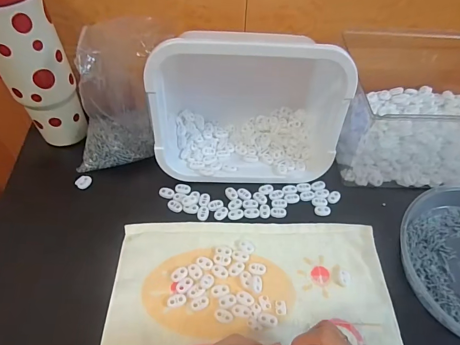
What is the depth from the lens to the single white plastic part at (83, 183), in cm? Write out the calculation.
Opposite edges: (74, 182), (92, 182)
True span across the line of sight ≈ 2.6 cm
Span in the image = 92 − 74 = 18 px
Focal length ≈ 320 px
Depth = focal length × true span / span in the image = 320 × 2.6 / 18 = 46.2 cm
